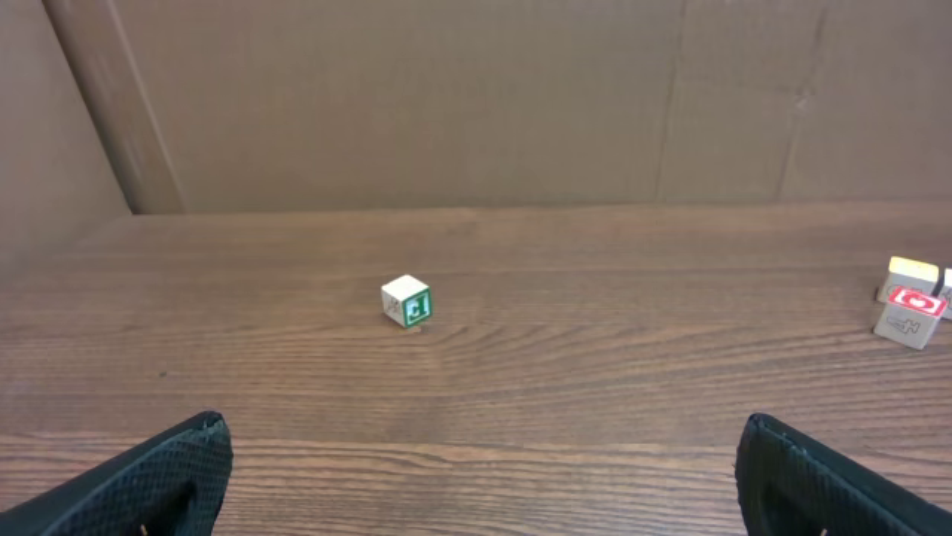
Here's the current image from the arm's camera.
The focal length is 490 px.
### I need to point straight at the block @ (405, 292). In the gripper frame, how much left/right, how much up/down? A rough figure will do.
left 0.06 meters, then down 0.12 meters

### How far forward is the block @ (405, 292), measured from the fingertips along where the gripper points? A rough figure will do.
around 0.28 meters

